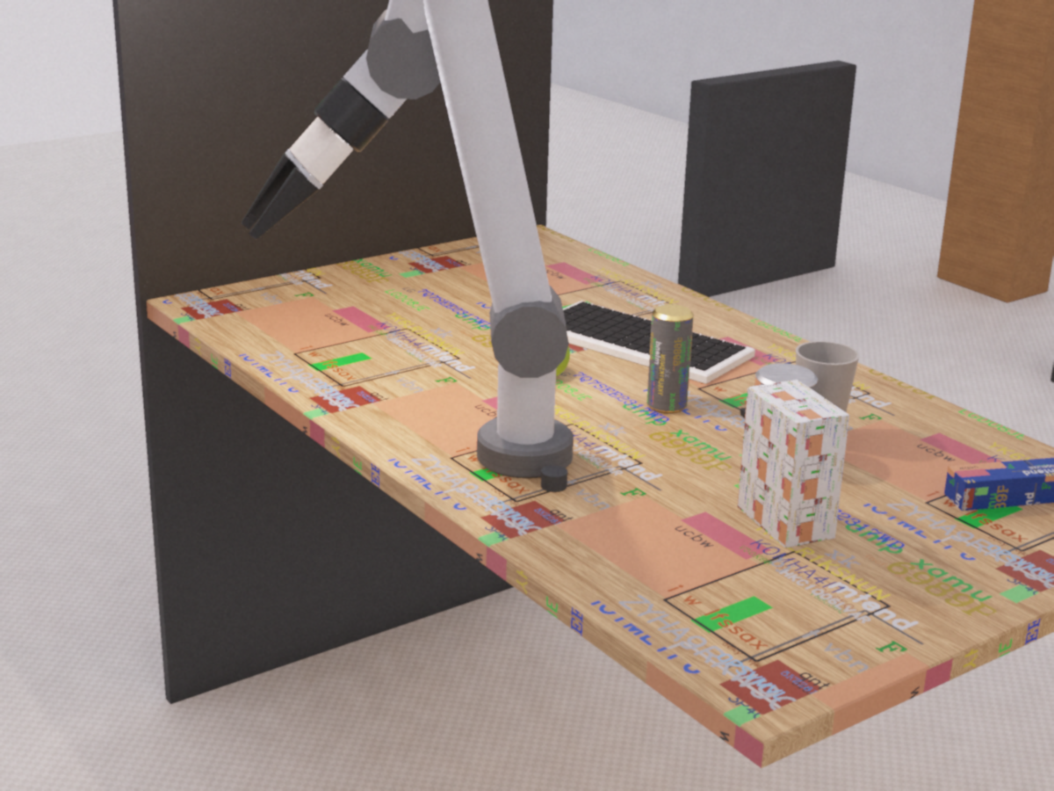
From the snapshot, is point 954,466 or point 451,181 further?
point 451,181

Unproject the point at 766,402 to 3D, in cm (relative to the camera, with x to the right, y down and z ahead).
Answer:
(26.0, 0.8, 172.7)

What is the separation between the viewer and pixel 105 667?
9.093ft

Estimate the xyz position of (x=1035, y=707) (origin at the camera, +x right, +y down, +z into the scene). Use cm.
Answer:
(87.5, 53.6, 273.4)

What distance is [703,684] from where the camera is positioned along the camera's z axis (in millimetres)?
1486

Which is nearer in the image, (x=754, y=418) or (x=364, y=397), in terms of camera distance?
(x=754, y=418)

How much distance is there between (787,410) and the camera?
1.701m

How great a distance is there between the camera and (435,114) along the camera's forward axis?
258.7 cm

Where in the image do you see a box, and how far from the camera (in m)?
(792,462), 1.693 m

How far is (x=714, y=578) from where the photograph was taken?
5.470 ft

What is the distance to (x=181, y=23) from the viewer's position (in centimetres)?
227.8

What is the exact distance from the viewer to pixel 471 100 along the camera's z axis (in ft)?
5.620

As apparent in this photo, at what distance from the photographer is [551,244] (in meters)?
2.693

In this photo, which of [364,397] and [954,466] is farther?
[364,397]

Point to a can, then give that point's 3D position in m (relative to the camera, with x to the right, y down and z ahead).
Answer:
(669,359), at (0.182, -0.046, 2.023)

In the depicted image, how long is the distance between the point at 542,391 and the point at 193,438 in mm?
866

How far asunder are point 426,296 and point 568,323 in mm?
261

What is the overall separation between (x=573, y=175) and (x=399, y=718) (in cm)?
342.2

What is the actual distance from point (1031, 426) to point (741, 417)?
2.002m
